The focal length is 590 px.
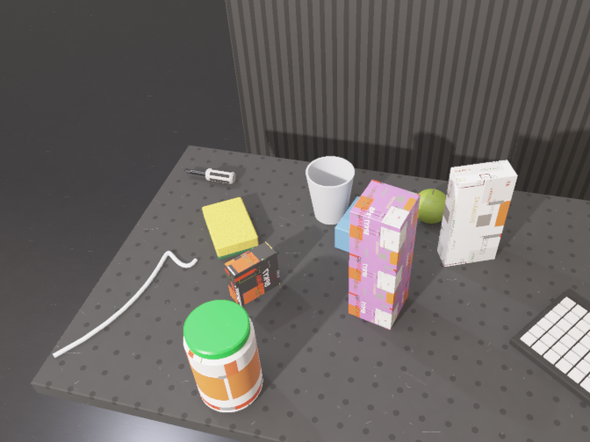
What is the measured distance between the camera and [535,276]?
909mm

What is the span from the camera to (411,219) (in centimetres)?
74.4

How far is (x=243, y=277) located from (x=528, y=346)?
0.42 metres

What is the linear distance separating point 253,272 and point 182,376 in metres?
0.18

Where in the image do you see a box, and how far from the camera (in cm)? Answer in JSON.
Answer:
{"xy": [381, 252], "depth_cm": 75.1}

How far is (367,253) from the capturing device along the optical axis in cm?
76.7

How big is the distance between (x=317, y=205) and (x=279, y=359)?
11.02 inches

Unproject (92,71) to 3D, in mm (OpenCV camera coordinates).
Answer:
(-896, -665, 2642)

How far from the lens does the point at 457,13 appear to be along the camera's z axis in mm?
1165

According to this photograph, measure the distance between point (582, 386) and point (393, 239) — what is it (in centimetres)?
32.3

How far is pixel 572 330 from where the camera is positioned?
2.673 ft

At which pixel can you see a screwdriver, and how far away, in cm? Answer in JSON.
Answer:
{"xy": [215, 174], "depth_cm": 109.6}

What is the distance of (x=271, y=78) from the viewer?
1400 mm

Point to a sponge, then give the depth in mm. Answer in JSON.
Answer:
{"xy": [230, 228], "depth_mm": 984}

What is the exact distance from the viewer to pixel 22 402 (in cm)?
149.0

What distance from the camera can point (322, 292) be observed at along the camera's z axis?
35.89 inches

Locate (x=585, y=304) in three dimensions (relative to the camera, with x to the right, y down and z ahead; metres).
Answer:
(0.438, 0.127, 0.865)
